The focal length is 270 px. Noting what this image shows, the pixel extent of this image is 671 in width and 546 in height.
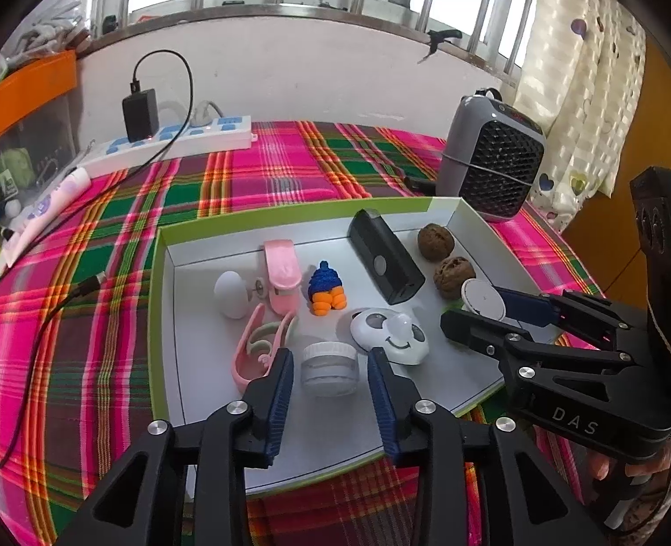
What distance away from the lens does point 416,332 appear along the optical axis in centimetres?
13.7

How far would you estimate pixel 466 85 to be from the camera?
450mm

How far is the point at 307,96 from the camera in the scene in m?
0.420

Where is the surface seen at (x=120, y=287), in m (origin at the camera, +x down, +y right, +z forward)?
(0.008, -0.147, 0.142)

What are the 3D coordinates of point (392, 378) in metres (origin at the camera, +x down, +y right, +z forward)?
(0.040, 0.022, 0.095)

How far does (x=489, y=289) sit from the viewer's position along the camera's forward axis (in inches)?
5.95

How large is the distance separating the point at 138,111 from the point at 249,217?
0.261 m

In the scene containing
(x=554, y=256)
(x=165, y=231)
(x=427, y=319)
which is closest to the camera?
(x=165, y=231)

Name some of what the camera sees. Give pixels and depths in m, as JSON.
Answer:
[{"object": "black box", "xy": [384, 262], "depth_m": 0.167}, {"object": "white tray", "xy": [171, 339], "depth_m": 0.123}, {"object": "panda-face toy", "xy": [389, 334], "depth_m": 0.129}, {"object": "power strip", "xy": [213, 137], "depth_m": 0.273}, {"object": "white egg", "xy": [231, 294], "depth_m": 0.133}, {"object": "white lid", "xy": [330, 350], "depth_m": 0.111}]

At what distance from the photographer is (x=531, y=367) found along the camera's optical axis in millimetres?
80

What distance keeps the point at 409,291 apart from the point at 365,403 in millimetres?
73

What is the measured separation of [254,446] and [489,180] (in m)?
0.277

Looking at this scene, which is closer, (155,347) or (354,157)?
(155,347)

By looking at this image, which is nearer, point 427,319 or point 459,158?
point 427,319

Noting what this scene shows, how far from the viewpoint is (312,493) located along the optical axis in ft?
0.301

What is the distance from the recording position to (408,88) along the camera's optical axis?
443mm

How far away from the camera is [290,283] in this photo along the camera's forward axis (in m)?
0.138

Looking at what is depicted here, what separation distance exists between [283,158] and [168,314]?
0.229 meters
